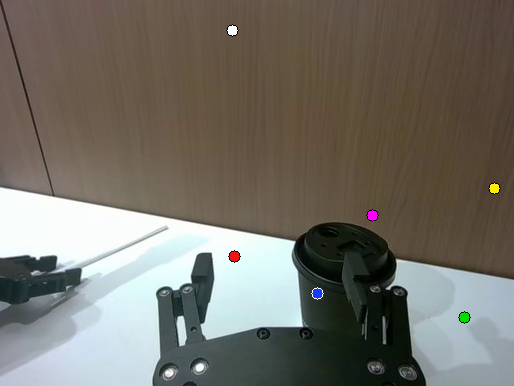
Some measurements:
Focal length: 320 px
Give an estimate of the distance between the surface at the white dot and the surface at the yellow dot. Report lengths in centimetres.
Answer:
37.3 centimetres
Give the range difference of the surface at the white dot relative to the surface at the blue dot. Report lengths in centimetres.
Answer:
13.6 centimetres
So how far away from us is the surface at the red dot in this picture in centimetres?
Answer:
44.5 centimetres
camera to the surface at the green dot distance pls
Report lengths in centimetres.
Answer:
34.5 centimetres
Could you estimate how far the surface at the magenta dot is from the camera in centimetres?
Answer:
43.4 centimetres
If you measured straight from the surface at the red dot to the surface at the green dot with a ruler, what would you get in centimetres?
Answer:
28.4 centimetres
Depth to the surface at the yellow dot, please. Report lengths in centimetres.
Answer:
37.2 centimetres
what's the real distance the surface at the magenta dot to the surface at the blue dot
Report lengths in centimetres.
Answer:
21.0 centimetres
